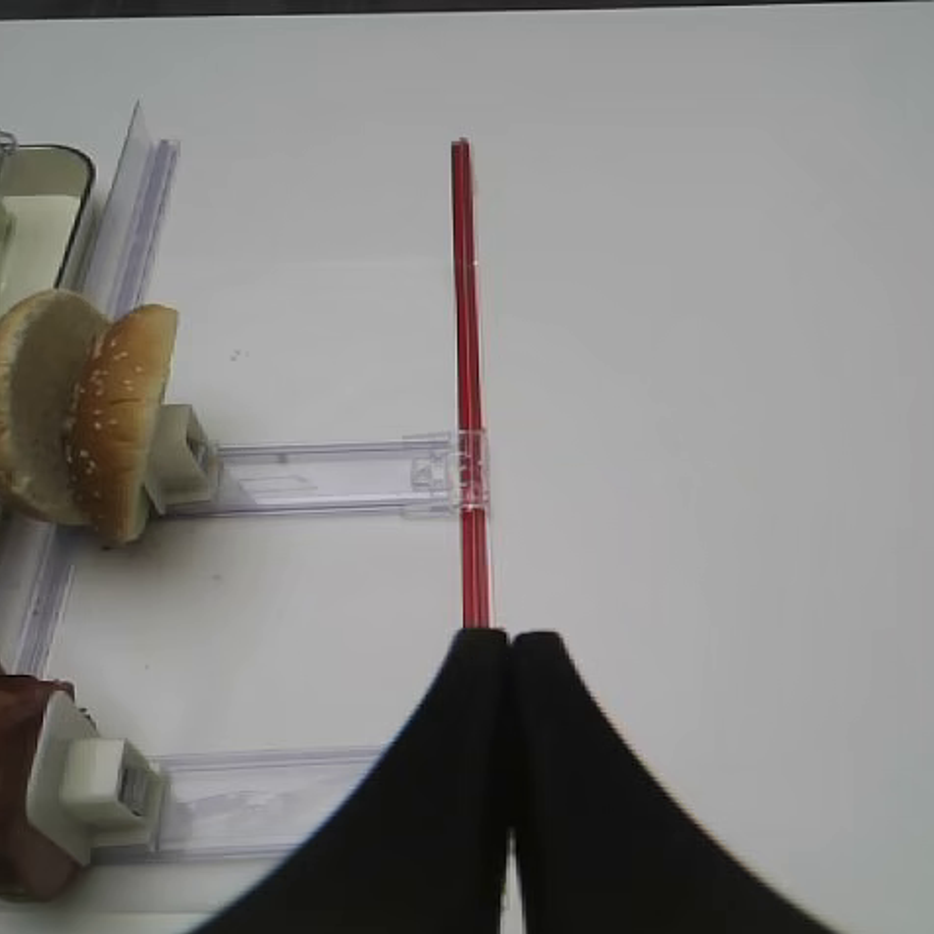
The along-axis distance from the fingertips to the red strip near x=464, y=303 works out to 36.3 centimeters.
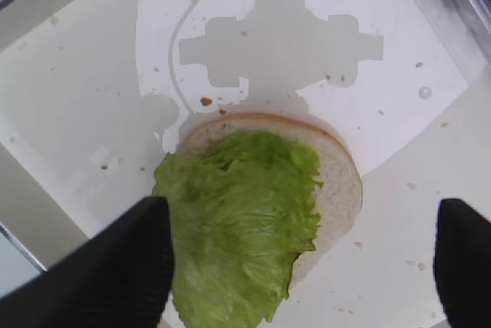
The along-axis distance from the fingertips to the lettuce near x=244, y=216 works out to 6.3 centimeters.
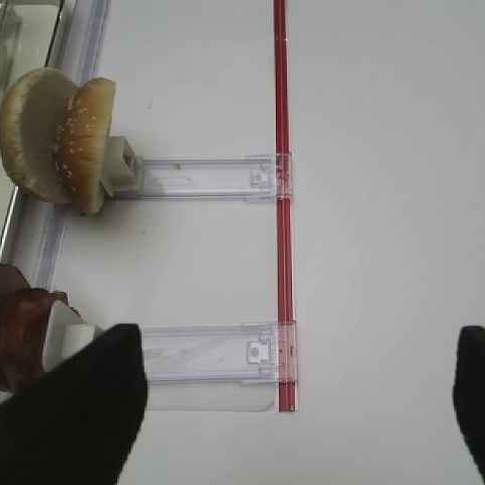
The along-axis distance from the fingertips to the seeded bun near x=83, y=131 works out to 19.7 centimeters.
